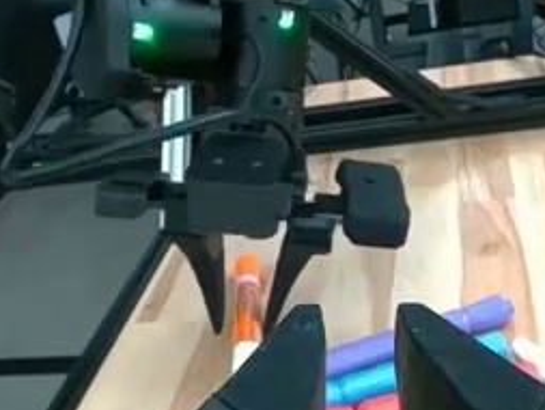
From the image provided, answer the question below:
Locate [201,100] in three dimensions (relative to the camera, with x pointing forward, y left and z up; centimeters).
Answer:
(40.9, 4.0, 6.0)

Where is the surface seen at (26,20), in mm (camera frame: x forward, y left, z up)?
(3635, 1242, 935)

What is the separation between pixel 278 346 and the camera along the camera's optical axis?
8.8 centimetres

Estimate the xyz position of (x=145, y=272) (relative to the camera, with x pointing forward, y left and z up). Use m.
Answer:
(0.552, 0.098, -0.053)

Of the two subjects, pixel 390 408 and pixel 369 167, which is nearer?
pixel 390 408

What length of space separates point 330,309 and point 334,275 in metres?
0.040

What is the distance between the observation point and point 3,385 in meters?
1.947

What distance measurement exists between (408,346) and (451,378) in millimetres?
17

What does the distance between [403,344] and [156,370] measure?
1.206 ft

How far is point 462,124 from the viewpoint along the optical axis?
62.8 cm

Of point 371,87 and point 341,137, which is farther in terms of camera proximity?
point 371,87

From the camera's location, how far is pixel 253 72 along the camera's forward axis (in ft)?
1.266

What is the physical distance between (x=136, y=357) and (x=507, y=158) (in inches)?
13.27

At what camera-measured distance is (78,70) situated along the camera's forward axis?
1.230 ft

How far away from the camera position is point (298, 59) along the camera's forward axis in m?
0.395

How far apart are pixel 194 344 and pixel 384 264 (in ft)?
0.463

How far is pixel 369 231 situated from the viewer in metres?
0.401

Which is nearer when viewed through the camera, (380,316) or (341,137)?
(380,316)

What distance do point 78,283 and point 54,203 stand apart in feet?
2.463

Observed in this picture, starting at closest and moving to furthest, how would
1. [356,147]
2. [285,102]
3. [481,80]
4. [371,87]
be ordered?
[285,102], [356,147], [481,80], [371,87]

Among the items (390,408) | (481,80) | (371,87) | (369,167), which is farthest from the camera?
(371,87)

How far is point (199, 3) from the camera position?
14.55 inches

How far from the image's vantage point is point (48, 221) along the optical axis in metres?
2.852
